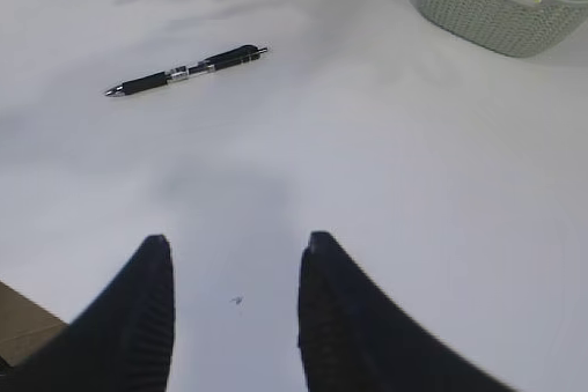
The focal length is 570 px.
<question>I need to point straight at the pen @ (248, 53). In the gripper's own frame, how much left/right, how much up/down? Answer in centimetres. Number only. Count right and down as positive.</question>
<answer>2.1, 7.3</answer>
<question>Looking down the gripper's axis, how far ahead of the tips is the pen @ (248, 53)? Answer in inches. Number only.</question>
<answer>15.2</answer>
